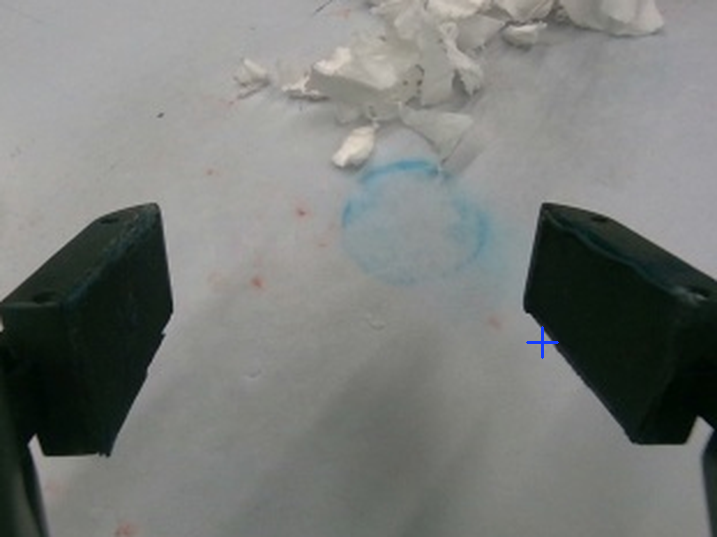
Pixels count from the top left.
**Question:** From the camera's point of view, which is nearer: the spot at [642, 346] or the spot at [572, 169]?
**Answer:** the spot at [642, 346]

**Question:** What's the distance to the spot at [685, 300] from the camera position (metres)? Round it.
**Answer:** ~0.07m

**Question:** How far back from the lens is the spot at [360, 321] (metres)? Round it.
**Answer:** ~0.14m

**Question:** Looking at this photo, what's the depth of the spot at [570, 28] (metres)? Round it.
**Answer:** ~0.20m

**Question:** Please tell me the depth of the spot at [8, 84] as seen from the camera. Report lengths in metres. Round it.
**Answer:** ~0.23m

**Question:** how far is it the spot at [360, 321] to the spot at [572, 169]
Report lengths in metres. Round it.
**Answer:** ~0.09m

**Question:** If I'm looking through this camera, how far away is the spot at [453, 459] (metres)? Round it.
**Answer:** ~0.12m

